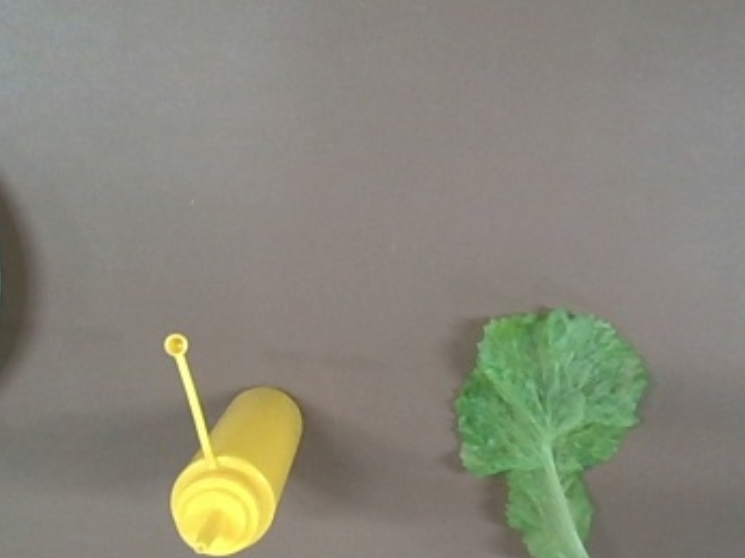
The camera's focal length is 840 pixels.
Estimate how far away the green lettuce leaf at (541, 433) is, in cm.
52.1
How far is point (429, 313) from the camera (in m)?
0.51
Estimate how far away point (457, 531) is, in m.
0.54
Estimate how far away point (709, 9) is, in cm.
48.9
